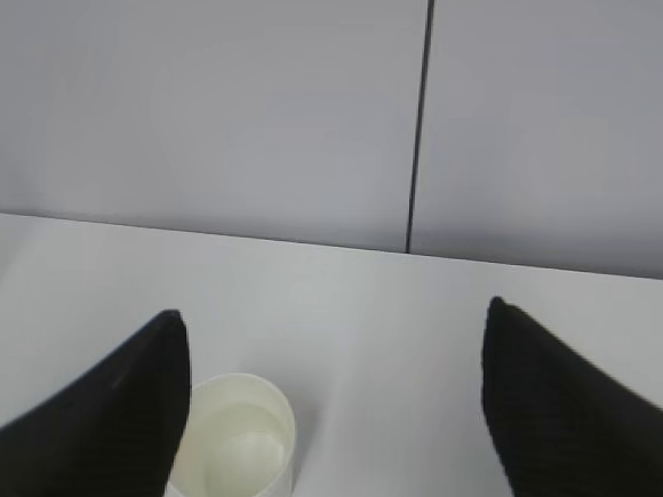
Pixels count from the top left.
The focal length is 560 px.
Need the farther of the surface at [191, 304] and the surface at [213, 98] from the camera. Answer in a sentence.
Looking at the surface at [191, 304] and the surface at [213, 98], the one further back is the surface at [191, 304].
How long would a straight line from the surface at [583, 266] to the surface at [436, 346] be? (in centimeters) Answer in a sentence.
Measured in 3D, the distance from the surface at [583, 266] to the surface at [436, 346] is 16.9 centimeters.
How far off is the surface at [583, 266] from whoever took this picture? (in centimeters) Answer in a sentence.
The camera is separated from the surface at [583, 266] by 50.3 centimeters.
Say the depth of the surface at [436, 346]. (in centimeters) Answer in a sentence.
In camera coordinates, the surface at [436, 346] has a depth of 43.8 centimeters.
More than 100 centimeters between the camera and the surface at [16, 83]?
No.
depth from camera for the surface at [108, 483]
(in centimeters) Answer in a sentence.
The estimated depth of the surface at [108, 483] from the camera is 8.1 centimeters.
